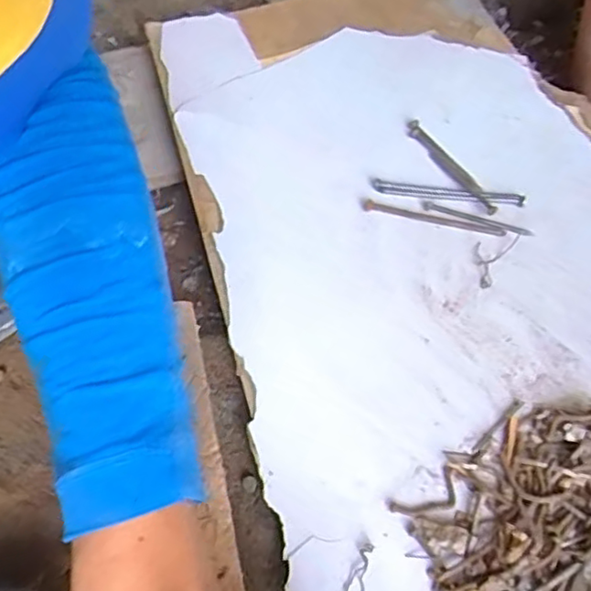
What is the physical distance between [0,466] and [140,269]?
0.200m

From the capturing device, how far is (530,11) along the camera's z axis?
0.627 metres

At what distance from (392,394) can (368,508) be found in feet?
0.221

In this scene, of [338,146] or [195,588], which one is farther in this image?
[338,146]

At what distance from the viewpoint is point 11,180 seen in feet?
0.804

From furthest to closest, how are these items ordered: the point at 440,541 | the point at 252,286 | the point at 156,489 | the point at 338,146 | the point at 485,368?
the point at 338,146 > the point at 252,286 > the point at 485,368 > the point at 440,541 > the point at 156,489

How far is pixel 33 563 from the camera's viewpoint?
12.82 inches

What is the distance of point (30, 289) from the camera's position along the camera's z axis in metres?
0.240

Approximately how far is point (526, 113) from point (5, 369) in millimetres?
436

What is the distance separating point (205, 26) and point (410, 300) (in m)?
0.341

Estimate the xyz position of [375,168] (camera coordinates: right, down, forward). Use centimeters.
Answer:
(6.0, -9.5, 45.7)

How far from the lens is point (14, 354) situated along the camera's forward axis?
1.419 feet

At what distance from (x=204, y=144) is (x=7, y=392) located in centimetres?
23.0

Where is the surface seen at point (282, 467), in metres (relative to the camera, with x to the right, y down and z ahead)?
(-0.007, 0.094, 0.335)

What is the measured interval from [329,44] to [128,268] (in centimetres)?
38.0

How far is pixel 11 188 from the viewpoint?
245 mm

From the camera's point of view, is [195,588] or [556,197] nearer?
[195,588]

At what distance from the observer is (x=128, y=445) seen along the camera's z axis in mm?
221

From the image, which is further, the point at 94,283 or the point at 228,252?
the point at 228,252

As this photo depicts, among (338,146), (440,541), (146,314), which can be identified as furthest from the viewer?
(338,146)

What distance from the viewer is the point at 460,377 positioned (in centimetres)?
36.1

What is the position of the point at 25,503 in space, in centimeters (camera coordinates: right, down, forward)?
(-15.4, 11.9, 34.9)

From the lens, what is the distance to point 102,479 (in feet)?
0.700
